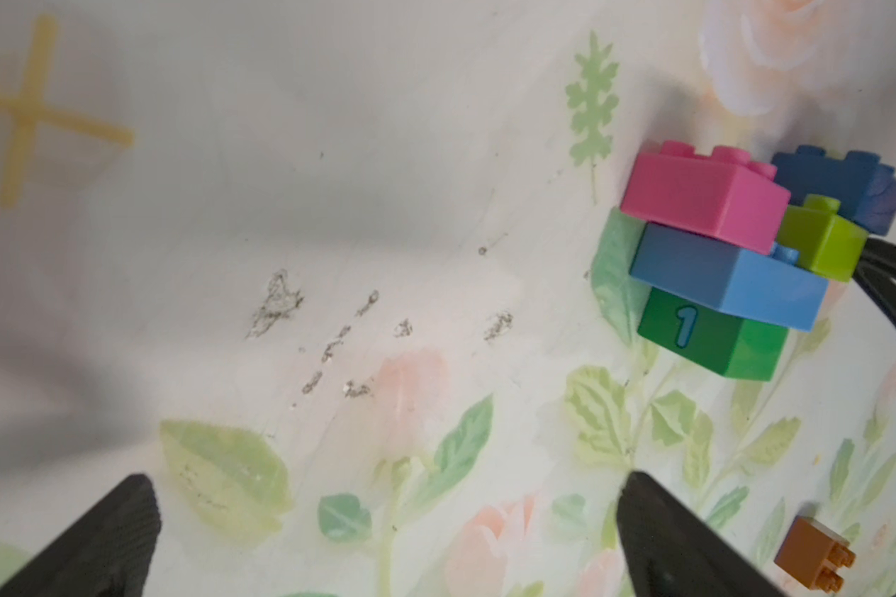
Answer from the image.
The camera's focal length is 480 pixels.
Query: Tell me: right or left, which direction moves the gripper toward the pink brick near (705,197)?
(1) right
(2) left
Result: 1
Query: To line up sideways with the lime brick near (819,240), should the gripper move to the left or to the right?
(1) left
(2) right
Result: 2
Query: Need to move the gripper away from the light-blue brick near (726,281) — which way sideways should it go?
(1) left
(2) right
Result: 1
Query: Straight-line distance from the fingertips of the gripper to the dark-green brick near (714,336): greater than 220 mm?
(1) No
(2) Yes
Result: 1
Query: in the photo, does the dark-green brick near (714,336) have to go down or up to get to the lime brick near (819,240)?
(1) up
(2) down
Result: 1
